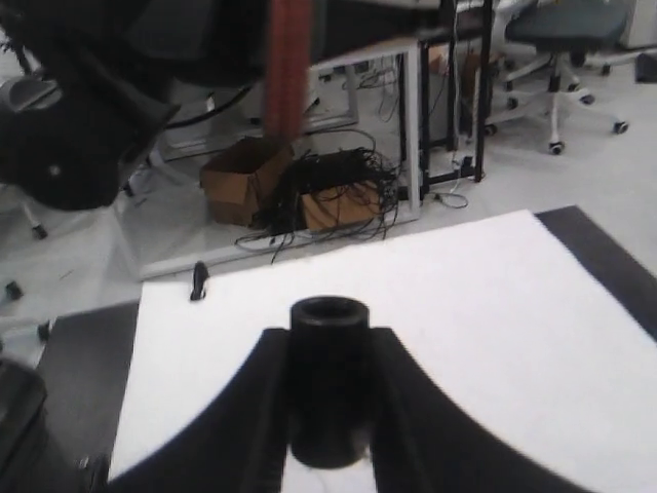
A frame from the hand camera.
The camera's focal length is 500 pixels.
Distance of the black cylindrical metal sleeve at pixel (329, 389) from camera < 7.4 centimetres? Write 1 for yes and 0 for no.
0
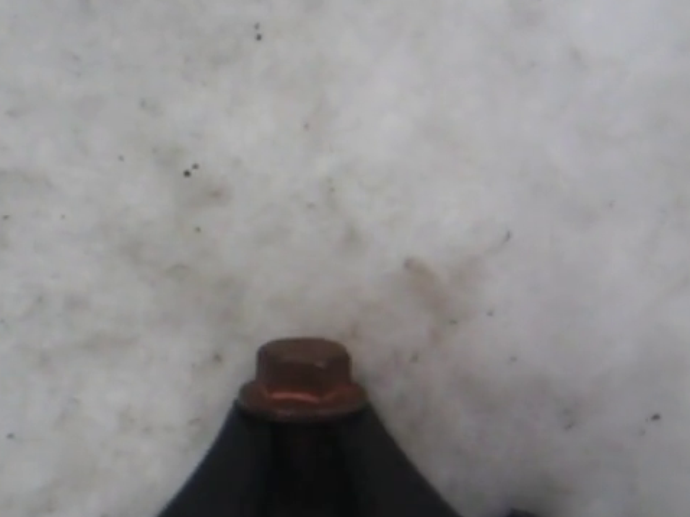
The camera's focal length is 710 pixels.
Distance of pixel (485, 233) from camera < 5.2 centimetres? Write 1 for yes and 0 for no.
0
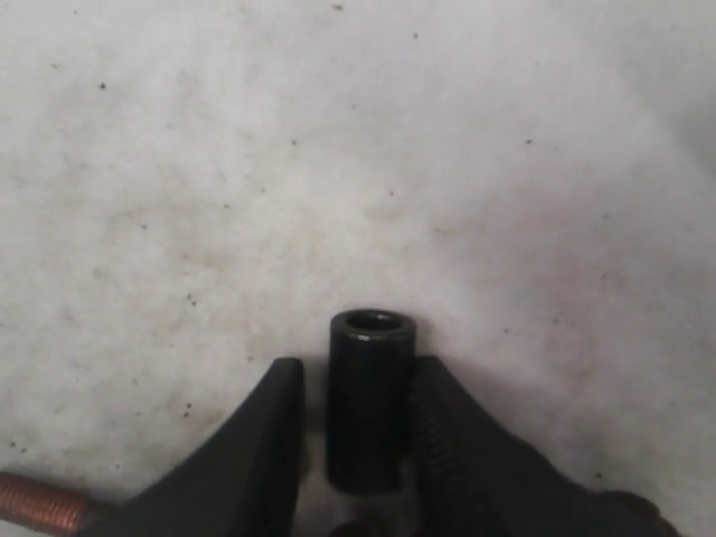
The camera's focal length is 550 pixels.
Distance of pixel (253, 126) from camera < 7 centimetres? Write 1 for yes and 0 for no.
0
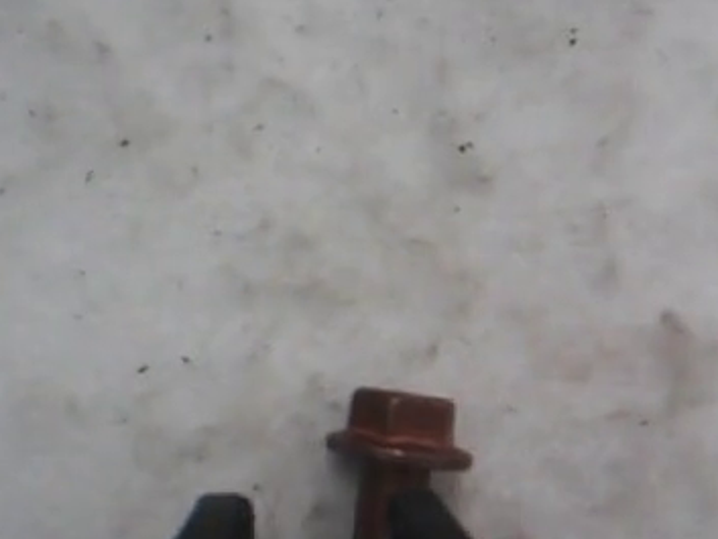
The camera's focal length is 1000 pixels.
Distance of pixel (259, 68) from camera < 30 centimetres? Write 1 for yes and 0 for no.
1
